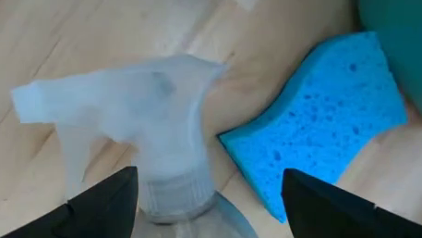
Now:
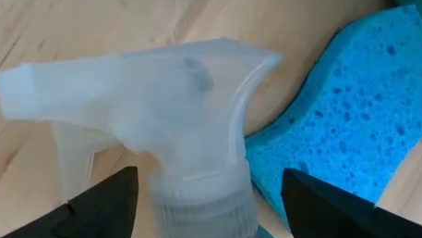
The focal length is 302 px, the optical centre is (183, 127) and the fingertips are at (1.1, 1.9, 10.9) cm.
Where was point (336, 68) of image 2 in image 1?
[308, 78]
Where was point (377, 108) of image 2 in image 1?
[338, 112]
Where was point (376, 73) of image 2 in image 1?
[339, 85]
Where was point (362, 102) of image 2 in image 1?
[327, 107]
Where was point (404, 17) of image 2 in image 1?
[365, 41]
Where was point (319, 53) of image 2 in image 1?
[297, 65]
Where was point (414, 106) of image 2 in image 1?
[368, 112]
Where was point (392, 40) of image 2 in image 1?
[355, 59]
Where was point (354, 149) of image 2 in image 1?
[318, 143]
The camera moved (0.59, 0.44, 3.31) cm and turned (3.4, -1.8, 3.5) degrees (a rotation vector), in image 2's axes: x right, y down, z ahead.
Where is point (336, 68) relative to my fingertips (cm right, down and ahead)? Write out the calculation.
Same point in image 1: (308, 78)
Lens distortion: small
Without the rotation = (308, 78) rotated by (-3.4, 1.8, -3.5) degrees = (315, 88)
Disparity in x = 315 − 336 = -21 px
Pixels from centre = 315 − 183 = 132 px
Depth = (focal length × move right − pixels from centre × move ahead) / disparity = (302 × 0.59 − 132 × 3.31) / (-21) = (178.18 − 436.92) / (-21) = -258.74 / (-21) = 12.3 cm
Right of the camera = (x − centre x) × depth / focal length = (336 − 183) × 12.3 / 302 = 6.2 cm
Down from the camera = (y − centre y) × depth / focal length = (68 − 127) × 12.3 / 302 = -2.4 cm
From the fingertips = (right, down, depth) − fingertips = (6.2, -2.4, 12.3) − (1.1, 1.9, 10.9) = (5.1, -4.3, 1.4) cm
Between the fingers? no
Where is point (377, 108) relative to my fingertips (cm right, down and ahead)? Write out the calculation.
Same point in image 1: (338, 112)
Lens distortion: small
Without the rotation = (338, 112) rotated by (-3.4, 1.8, -3.5) degrees = (349, 120)
Disparity in x = 349 − 377 = -28 px
Pixels from centre = 349 − 183 = 166 px
Depth = (focal length × move right − pixels from centre × move ahead) / disparity = (302 × 0.59 − 166 × 3.31) / (-28) = (178.18 − 549.46) / (-28) = -371.28 / (-28) = 13.3 cm
Right of the camera = (x − centre x) × depth / focal length = (377 − 183) × 13.3 / 302 = 8.5 cm
Down from the camera = (y − centre y) × depth / focal length = (108 − 127) × 13.3 / 302 = -0.8 cm
From the fingertips = (right, down, depth) − fingertips = (8.5, -0.8, 13.3) − (1.1, 1.9, 10.9) = (7.4, -2.7, 2.4) cm
Between the fingers? no
